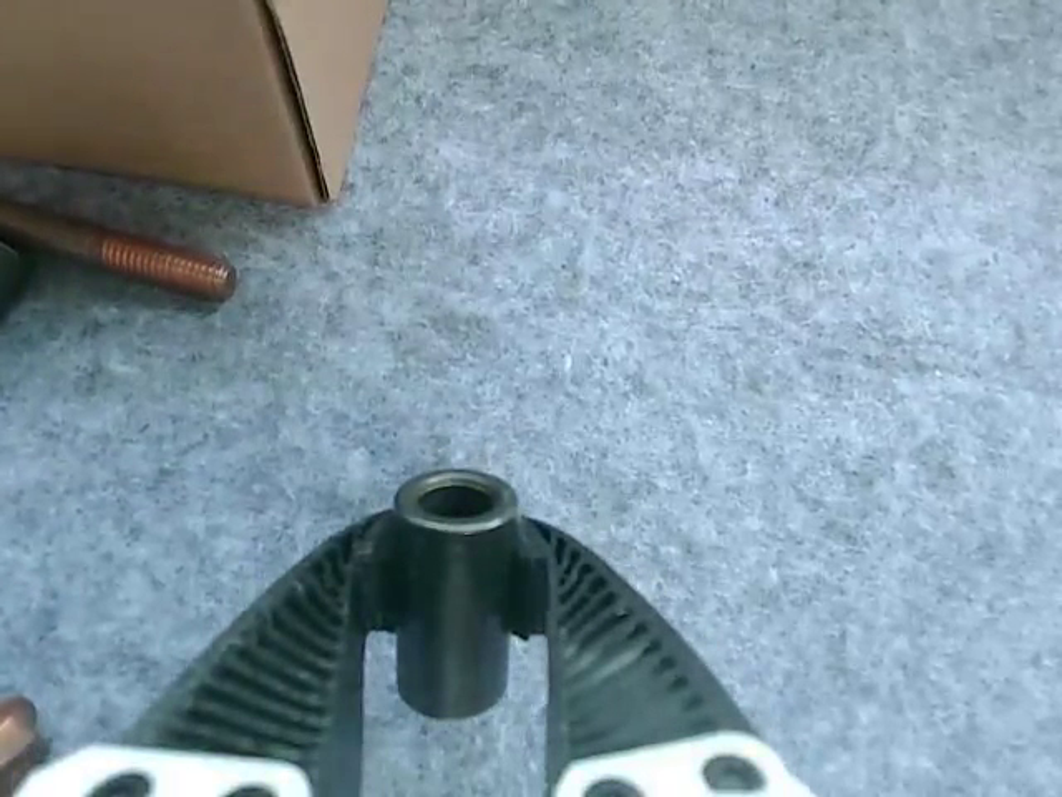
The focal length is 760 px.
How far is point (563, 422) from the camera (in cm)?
15.8
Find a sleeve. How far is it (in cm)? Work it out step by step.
Pixel: (450, 608)
Edges: (457, 470), (457, 718)
Size in pixels = 718 − 470 = 248 px
Actual size ≈ 3.7 cm
Distance from the camera = focal length × actual size ÷ size in pixels = 760 × 3.7 ÷ 248 = 11.3 cm
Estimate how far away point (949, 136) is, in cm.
19.0
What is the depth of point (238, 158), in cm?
15.7
